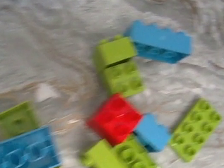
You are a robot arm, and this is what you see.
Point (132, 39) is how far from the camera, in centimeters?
Approx. 26.6 cm
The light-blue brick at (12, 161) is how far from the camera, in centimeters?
Approx. 19.3 cm
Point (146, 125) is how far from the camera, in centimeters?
Approx. 24.8 cm
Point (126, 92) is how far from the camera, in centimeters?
Approx. 26.3 cm
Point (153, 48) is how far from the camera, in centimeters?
Approx. 28.0 cm
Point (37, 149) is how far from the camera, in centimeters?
Approx. 20.1 cm
